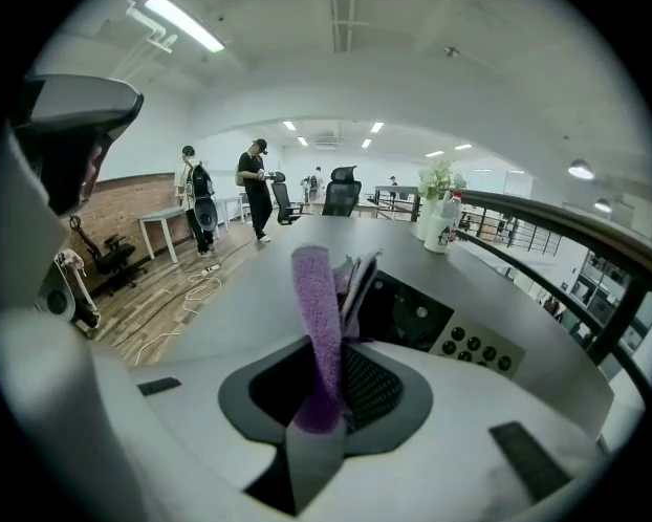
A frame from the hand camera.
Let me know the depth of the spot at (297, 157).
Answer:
approx. 529 cm
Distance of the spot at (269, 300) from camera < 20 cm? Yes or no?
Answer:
no
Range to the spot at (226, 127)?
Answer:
approx. 213 cm
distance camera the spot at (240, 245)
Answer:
approx. 268 cm
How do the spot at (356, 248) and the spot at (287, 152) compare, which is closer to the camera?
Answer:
the spot at (356, 248)
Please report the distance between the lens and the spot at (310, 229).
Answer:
approx. 71 cm
